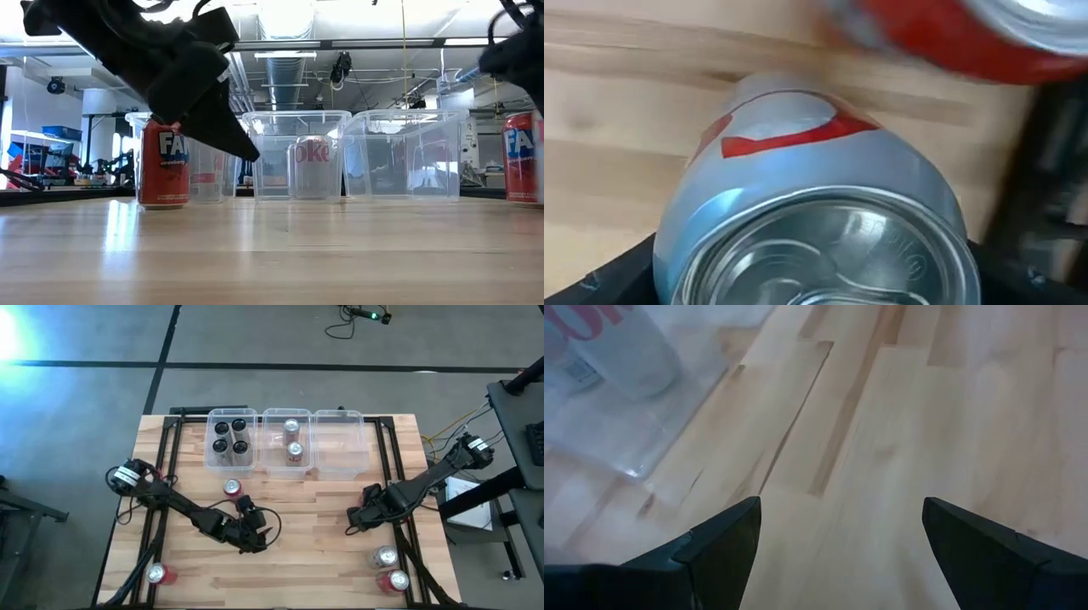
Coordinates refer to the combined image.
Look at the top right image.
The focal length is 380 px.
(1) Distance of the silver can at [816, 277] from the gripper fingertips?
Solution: It measures 1.5 inches.
